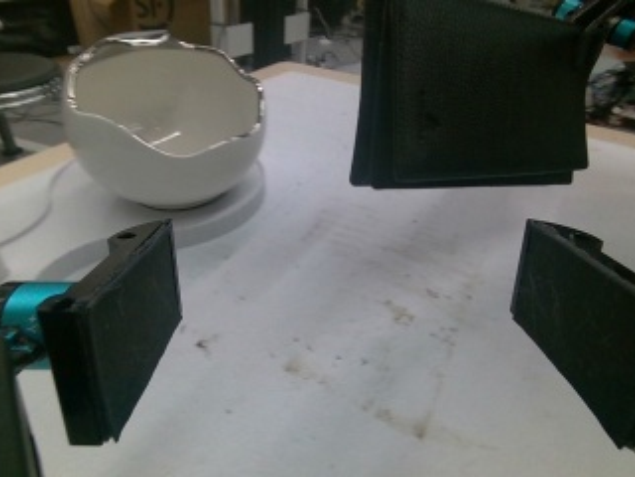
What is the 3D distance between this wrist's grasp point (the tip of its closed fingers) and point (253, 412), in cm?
12.2

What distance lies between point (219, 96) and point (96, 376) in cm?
30.7

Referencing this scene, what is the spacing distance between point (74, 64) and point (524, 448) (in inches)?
13.21

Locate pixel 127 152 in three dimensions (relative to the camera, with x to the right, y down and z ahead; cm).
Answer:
(-11.4, -5.2, 25.5)

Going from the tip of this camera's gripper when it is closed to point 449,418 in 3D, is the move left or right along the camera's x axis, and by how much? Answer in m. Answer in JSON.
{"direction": "right", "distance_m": 0.056}

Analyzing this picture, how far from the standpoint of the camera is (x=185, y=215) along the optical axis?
0.306m

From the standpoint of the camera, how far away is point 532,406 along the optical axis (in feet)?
0.712

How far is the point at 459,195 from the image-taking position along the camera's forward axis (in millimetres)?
387

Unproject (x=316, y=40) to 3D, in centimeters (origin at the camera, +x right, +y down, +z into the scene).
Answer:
(-1.1, -160.2, 348.5)

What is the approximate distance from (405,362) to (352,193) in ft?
0.586

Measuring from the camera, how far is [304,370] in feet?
0.735

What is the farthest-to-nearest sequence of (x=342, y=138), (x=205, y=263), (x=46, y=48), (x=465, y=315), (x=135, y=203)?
1. (x=46, y=48)
2. (x=342, y=138)
3. (x=135, y=203)
4. (x=205, y=263)
5. (x=465, y=315)

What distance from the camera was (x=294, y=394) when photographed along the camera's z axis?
212mm

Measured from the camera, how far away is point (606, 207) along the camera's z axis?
388 mm

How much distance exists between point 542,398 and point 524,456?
0.037m

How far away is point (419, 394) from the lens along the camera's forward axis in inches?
8.56

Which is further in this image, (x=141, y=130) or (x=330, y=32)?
(x=330, y=32)

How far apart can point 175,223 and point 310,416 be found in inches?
6.42

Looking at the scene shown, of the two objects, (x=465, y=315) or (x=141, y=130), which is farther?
(x=141, y=130)

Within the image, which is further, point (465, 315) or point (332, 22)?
point (332, 22)

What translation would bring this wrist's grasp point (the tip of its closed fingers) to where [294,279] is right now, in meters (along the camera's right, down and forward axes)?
(-0.022, 0.019, 0.168)

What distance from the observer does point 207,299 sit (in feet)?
0.857

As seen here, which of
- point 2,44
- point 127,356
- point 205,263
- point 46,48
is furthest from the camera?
point 46,48

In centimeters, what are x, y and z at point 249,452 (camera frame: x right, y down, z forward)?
(-3.0, 9.4, 18.7)

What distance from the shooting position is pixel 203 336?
9.35 inches

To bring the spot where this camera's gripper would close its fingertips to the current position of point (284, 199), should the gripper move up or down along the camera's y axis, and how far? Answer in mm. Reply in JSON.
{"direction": "up", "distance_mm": 40}

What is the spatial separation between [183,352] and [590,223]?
0.338 metres
